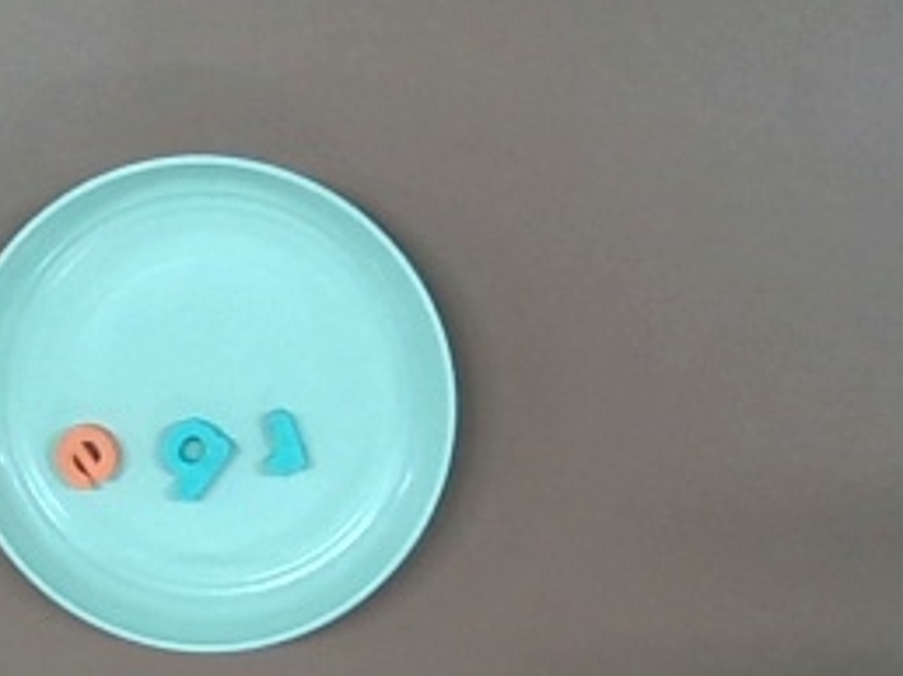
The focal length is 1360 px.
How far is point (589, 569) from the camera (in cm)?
56.8
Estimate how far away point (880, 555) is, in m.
0.56
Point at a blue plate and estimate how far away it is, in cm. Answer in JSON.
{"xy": [215, 313], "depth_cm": 55.0}
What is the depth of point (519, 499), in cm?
56.4
